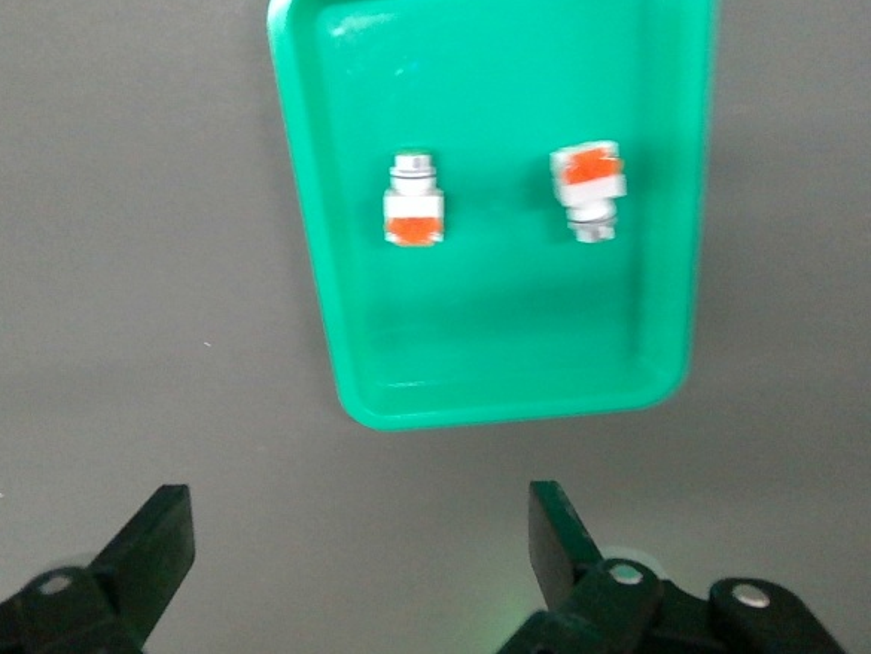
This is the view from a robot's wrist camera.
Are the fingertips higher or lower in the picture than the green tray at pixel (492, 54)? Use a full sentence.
In the picture, the fingertips appear lower than the green tray at pixel (492, 54).

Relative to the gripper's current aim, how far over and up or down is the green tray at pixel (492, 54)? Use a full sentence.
In the wrist camera view, aligning the jaws with the green tray takes a move of 2.8 inches right and 8.0 inches up.

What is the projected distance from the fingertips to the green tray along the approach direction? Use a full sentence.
The approach-axis offset between the TCP and the green tray is 8.9 inches.

